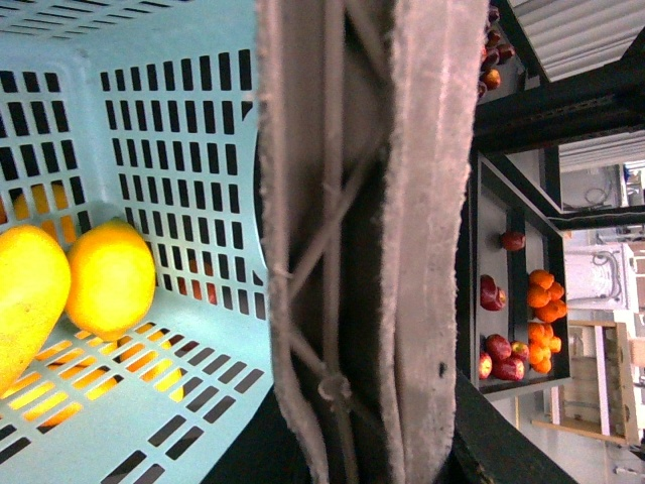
The surface at (91, 43) and the longer mango near (26, 301) sit about 177 mm from each other.
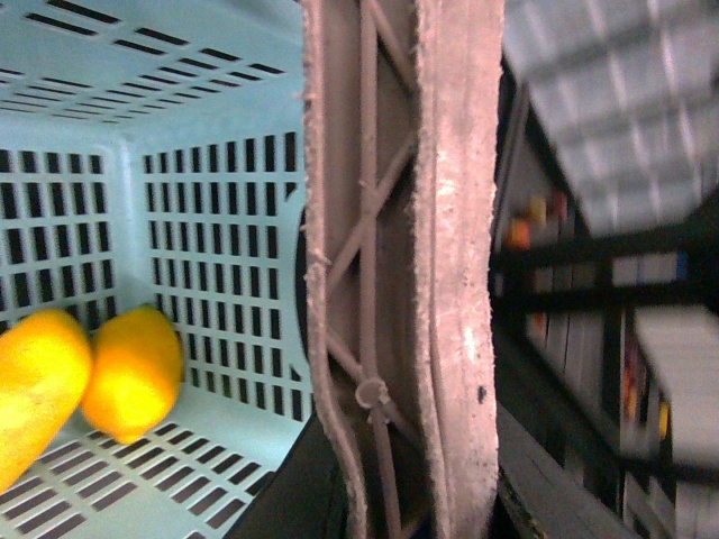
The surface at (438, 493) and the lemon near (133, 372) sit about 285 mm from each other.
